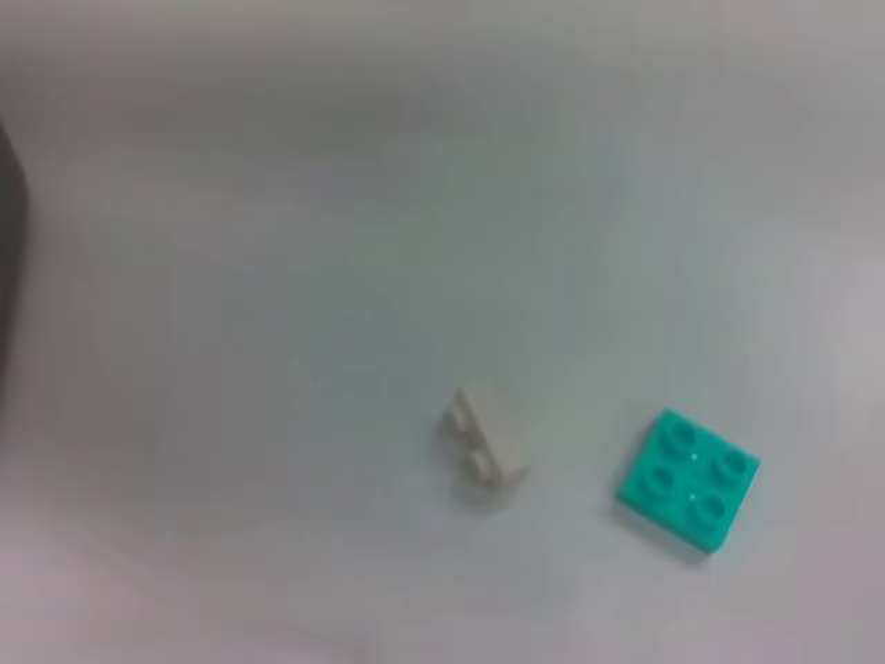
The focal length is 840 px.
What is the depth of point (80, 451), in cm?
24.5
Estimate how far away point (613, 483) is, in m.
0.252
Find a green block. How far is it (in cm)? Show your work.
Location: (689, 477)
Endpoints: (665, 527), (716, 436)
Apparent size = sqrt((716 - 665)^2 + (527 - 436)^2) = 104 px
Physical size ≈ 3.2 cm
Depth = focal length * physical size / apparent size = 840 * 3.2 / 104 = 25.8 cm
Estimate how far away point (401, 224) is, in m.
0.290
